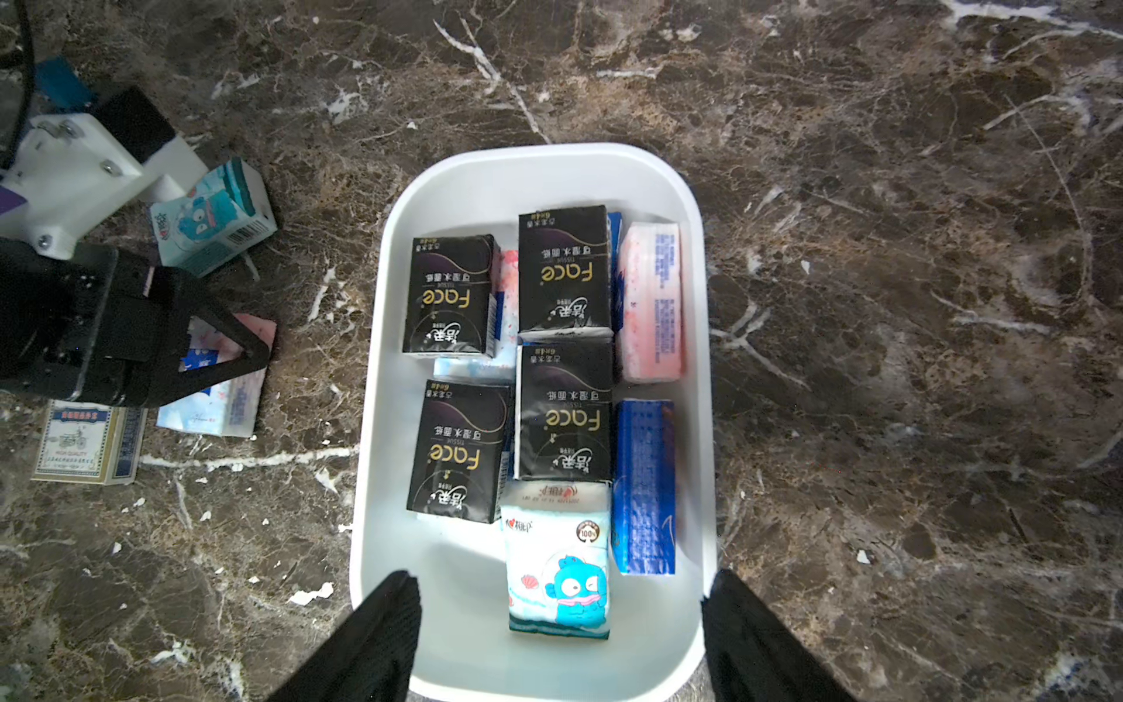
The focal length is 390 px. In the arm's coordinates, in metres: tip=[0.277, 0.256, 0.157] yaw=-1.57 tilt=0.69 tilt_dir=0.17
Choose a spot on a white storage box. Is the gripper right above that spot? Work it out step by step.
White storage box: at (477, 661)
Where the gripper would land: (583, 523)
Offset right in the image ≈ -0.051 m
Offset up in the image ≈ -0.061 m
Image right, in the arm's axes = (cos(yaw), sin(yaw)) = (cos(-1.57), sin(-1.57)) = (0.001, -1.000)
Image up, in the arm's axes = (-sin(yaw), cos(yaw)) = (1.000, 0.001)
Move = offset right · image right + offset up · image up = -0.051 · (0.001, -1.000) + (-0.061) · (1.000, 0.001) = (-0.061, 0.051) m
Goal = tip + move = (0.277, 0.256) + (-0.061, 0.051) = (0.216, 0.307) m
Distance to move = √((-0.061)² + 0.051²) = 0.080 m
Lined up (within 0.02 m)? 0.080 ≥ 0.02, so no
